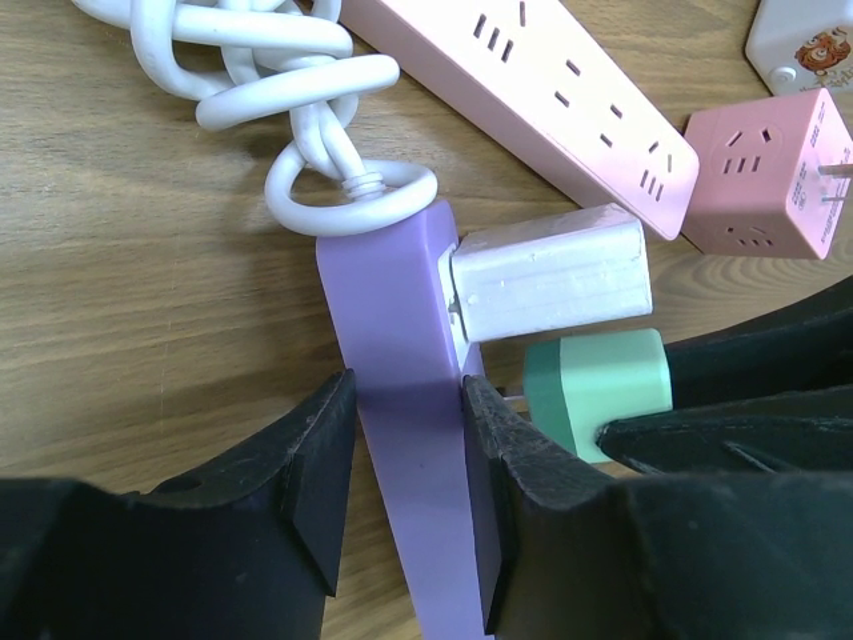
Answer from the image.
1. If you packed items into a bag while scanning the picture left to right, would the pink power strip go in after the pink cube adapter?
no
2. Of the pink power strip and the pink cube adapter, how many sit further left in the photo than the pink cube adapter: one or none?
one
